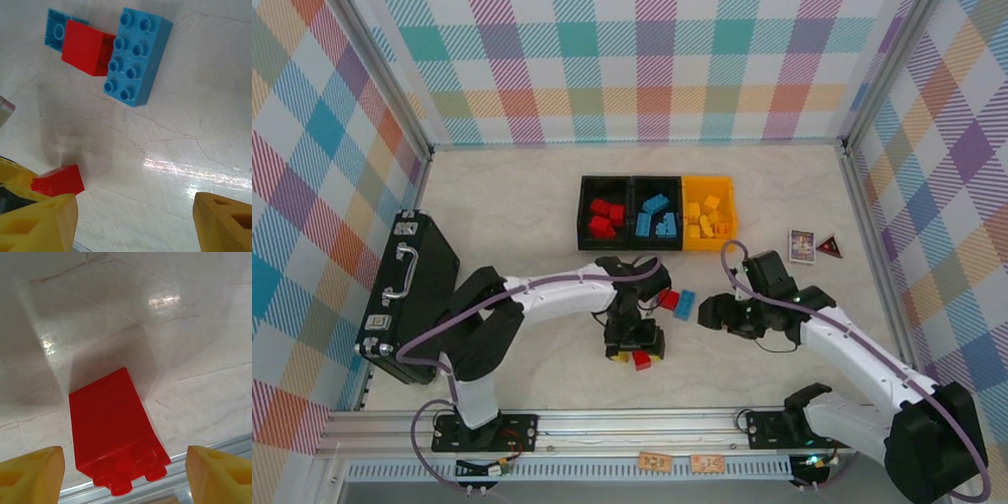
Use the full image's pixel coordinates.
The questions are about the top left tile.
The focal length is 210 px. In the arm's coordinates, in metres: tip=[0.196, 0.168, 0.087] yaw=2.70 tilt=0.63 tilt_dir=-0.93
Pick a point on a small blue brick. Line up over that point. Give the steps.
Small blue brick: pixel (57, 29)
Where the gripper would land: (189, 156)
Offset right in the image ≈ -0.112 m
Offset up in the image ≈ 0.104 m
Image right, in the arm's axes = (cos(yaw), sin(yaw)) = (cos(2.70), sin(2.70)) = (-0.904, 0.427)
Image up, in the arm's axes = (-sin(yaw), cos(yaw)) = (-0.427, -0.904)
Move = offset right × image right + offset up × image up = -0.112 × (-0.904, 0.427) + 0.104 × (-0.427, -0.904) = (0.057, -0.142) m
New position = tip + move = (0.196, 0.168) + (0.057, -0.142) = (0.253, 0.026) m
Distance to move = √(0.057² + (-0.142)²) = 0.153 m
Lined up already (within 0.02 m)? 0.153 ≥ 0.02, so no
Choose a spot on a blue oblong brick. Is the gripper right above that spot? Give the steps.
Blue oblong brick: pixel (136, 57)
Where the gripper would land: (189, 156)
Offset right in the image ≈ -0.032 m
Offset up in the image ≈ 0.073 m
Image right, in the arm's axes = (cos(yaw), sin(yaw)) = (cos(2.70), sin(2.70)) = (-0.904, 0.427)
Image up, in the arm's axes = (-sin(yaw), cos(yaw)) = (-0.427, -0.904)
Move = offset right × image right + offset up × image up = -0.032 × (-0.904, 0.427) + 0.073 × (-0.427, -0.904) = (-0.002, -0.080) m
New position = tip + move = (0.196, 0.168) + (-0.002, -0.080) = (0.194, 0.088) m
Distance to move = √((-0.002)² + (-0.080)²) = 0.080 m
Lined up (within 0.02 m)? 0.080 ≥ 0.02, so no
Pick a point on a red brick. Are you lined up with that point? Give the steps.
Red brick: pixel (88, 47)
Where the gripper would land: (189, 156)
Offset right in the image ≈ -0.067 m
Offset up in the image ≈ 0.081 m
Image right, in the arm's axes = (cos(yaw), sin(yaw)) = (cos(2.70), sin(2.70)) = (-0.904, 0.427)
Image up, in the arm's axes = (-sin(yaw), cos(yaw)) = (-0.427, -0.904)
Move = offset right × image right + offset up × image up = -0.067 × (-0.904, 0.427) + 0.081 × (-0.427, -0.904) = (0.026, -0.102) m
New position = tip + move = (0.196, 0.168) + (0.026, -0.102) = (0.222, 0.066) m
Distance to move = √(0.026² + (-0.102)²) = 0.105 m
Lined up (within 0.02 m)? 0.105 ≥ 0.02, so no
